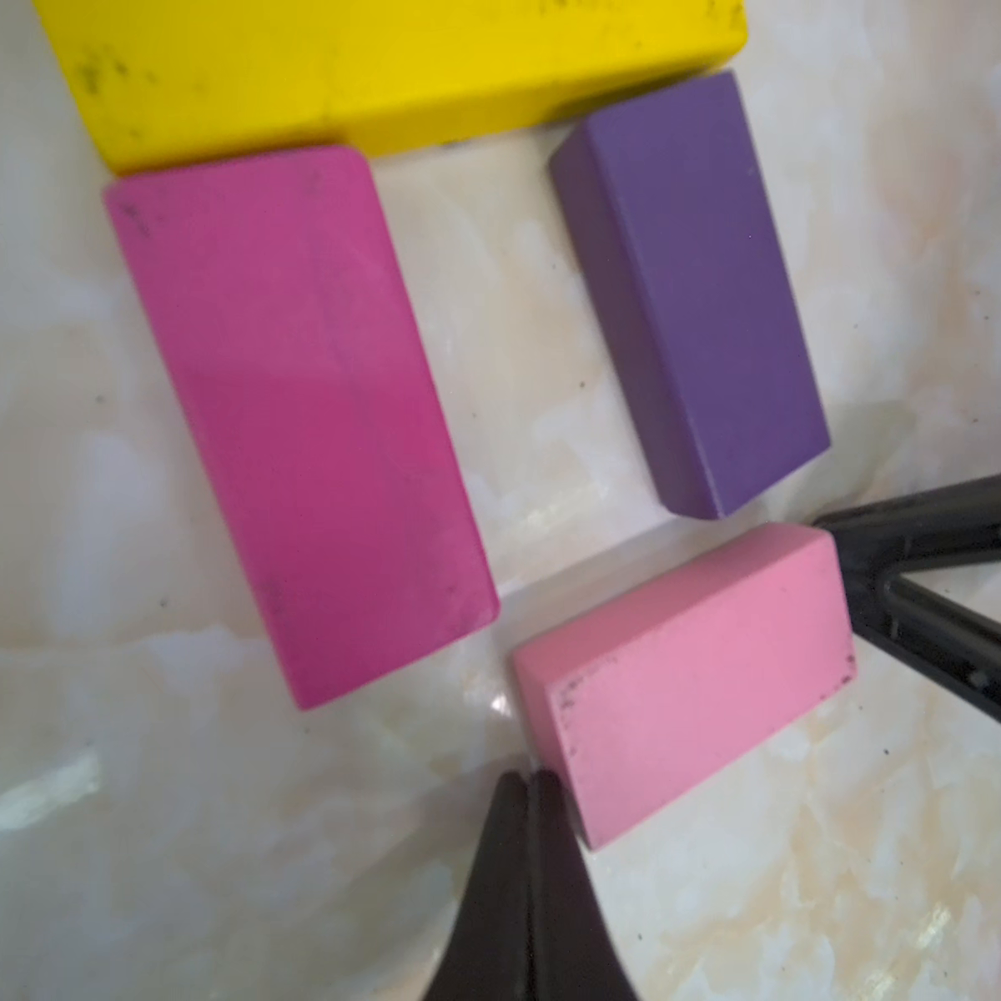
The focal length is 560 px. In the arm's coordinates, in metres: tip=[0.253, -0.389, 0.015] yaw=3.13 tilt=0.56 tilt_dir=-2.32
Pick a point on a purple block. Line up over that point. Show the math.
Purple block: at (656, 168)
Spot straight below the gripper: (524, 796)
Gap right in the image ~ 0.014 m
Gap up in the image ~ 0.094 m
Image right, in the arm's axes = (cos(yaw), sin(yaw)) = (cos(3.13), sin(3.13)) = (-1.000, 0.012)
Image up, in the arm's axes = (-sin(yaw), cos(yaw)) = (-0.012, -1.000)
Move = gap right * image right + gap up * image up = 0.014 * (-1.000, 0.012) + 0.094 * (-0.012, -1.000) = (-0.015, -0.094) m
New position = tip + move = (0.253, -0.389) + (-0.015, -0.094) = (0.238, -0.483) m
Length of the move = sqrt((-0.015)**2 + (-0.094)**2) = 0.095 m
Already lined up (within 0.02 m)? 0.095 >= 0.02, so no
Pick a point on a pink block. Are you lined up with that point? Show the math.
Pink block: at (256, 244)
Spot straight below the gripper: (524, 796)
Gap right in the image ~ -0.039 m
Gap up in the image ~ 0.078 m
Image right, in the arm's axes = (cos(yaw), sin(yaw)) = (cos(3.13), sin(3.13)) = (-1.000, 0.012)
Image up, in the arm's axes = (-sin(yaw), cos(yaw)) = (-0.012, -1.000)
Move = gap right * image right + gap up * image up = -0.039 * (-1.000, 0.012) + 0.078 * (-0.012, -1.000) = (0.038, -0.078) m
New position = tip + move = (0.253, -0.389) + (0.038, -0.078) = (0.291, -0.467) m
Length of the move = sqrt(0.038**2 + (-0.078)**2) = 0.087 m
Lined up (within 0.02 m)? 0.087 >= 0.02, so no
